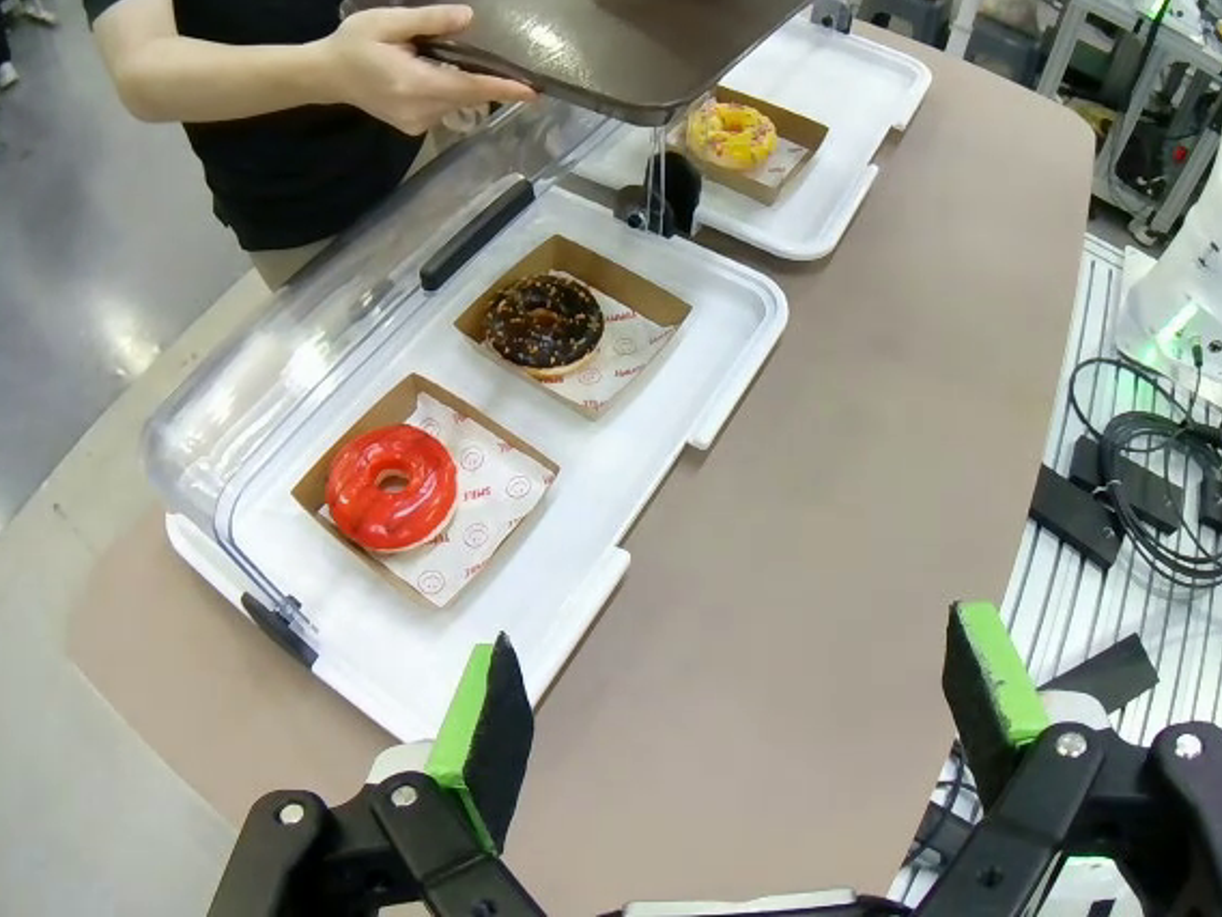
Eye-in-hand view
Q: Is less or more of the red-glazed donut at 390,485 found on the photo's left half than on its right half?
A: more
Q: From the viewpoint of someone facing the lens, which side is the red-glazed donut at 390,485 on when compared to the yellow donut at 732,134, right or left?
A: right
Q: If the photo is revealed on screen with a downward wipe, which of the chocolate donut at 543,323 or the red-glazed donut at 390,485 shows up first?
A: the chocolate donut
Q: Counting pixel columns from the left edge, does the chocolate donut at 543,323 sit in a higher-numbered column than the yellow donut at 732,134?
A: no
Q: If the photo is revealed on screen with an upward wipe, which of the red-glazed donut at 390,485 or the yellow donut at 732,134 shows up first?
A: the red-glazed donut
